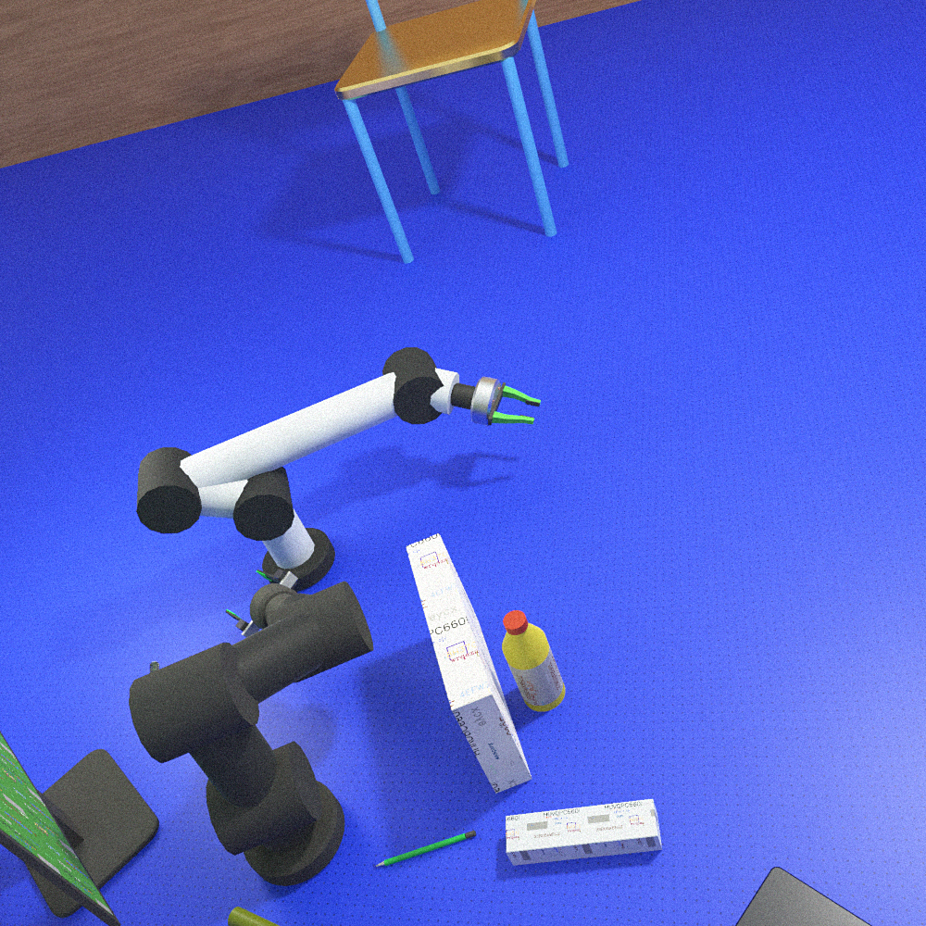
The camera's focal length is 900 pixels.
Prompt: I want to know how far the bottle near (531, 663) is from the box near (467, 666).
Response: 0.12 meters

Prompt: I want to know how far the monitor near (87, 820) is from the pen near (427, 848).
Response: 0.53 meters

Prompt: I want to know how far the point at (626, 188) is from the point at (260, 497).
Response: 1.36 meters

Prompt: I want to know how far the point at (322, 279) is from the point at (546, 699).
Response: 1.53 meters

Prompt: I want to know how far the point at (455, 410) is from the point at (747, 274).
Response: 0.67 meters

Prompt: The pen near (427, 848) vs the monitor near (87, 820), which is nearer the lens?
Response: the pen

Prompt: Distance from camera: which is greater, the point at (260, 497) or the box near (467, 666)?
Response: the point at (260, 497)

